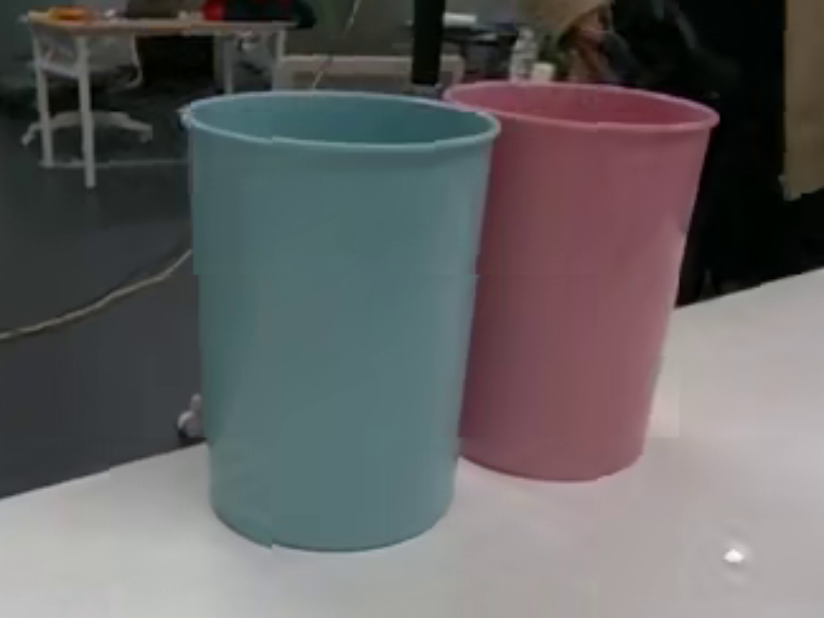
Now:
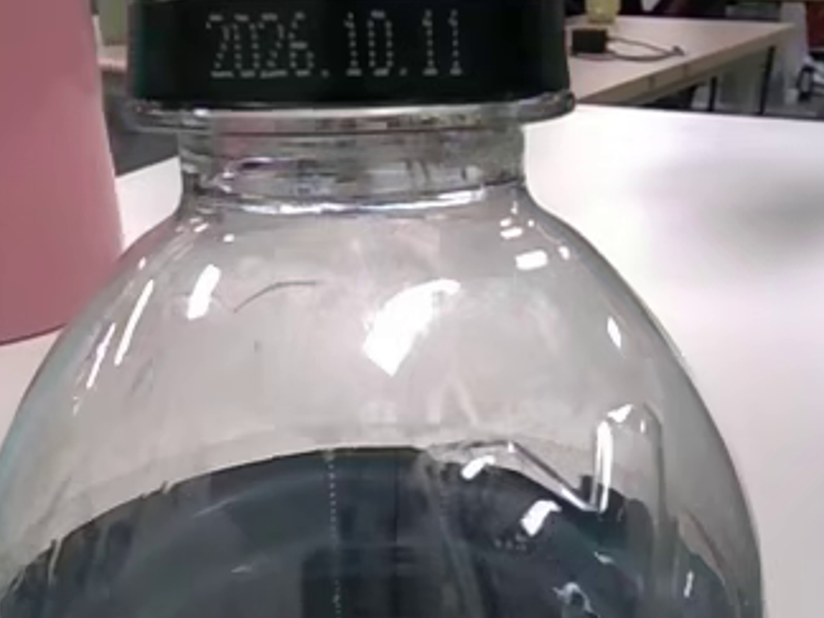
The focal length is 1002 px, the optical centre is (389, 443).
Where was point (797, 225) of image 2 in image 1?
out of view
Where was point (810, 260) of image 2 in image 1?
out of view
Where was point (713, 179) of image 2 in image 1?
out of view
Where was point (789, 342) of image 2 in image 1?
out of view
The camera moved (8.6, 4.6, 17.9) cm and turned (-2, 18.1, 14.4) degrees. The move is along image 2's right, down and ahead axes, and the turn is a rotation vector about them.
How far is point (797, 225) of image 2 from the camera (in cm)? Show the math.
Match in image 1: out of view, so can't triangulate
Depth ≈ 58.1 cm
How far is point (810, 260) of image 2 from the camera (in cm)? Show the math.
Match in image 1: out of view, so can't triangulate
Depth ≈ 52.7 cm
